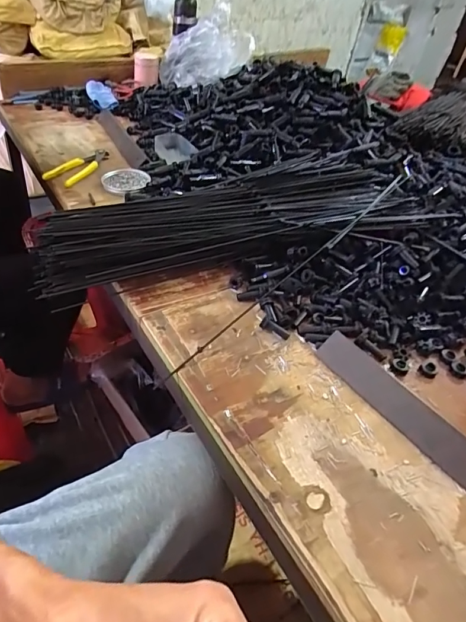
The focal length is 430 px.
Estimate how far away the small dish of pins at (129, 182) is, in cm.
81.8
